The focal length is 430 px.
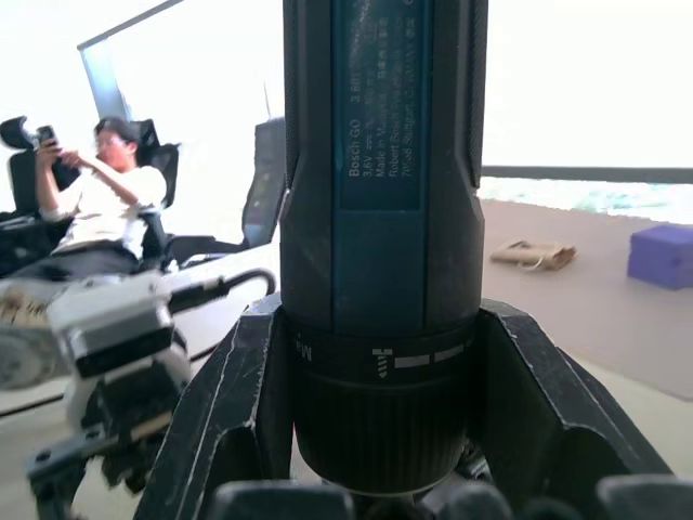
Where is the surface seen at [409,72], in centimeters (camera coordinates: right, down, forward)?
(0.9, -2.8, 6.5)

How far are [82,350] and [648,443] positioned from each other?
179 millimetres

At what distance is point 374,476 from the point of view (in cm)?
7.8

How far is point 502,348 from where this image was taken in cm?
7.1

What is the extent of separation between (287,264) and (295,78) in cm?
3.1

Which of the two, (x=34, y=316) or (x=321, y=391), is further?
(x=34, y=316)

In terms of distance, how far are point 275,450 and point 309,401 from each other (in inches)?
0.58

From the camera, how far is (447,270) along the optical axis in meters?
0.070

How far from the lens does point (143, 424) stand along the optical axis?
0.176 m

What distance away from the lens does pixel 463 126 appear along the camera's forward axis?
0.067 metres

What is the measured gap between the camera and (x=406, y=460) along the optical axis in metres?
0.077

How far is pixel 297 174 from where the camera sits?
7.1 centimetres

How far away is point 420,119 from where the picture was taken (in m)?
0.066

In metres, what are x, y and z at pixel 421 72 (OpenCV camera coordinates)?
(0.011, -0.028, 0.064)

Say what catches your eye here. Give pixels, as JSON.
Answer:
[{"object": "seated person", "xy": [93, 206]}]

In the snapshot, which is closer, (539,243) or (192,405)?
(192,405)
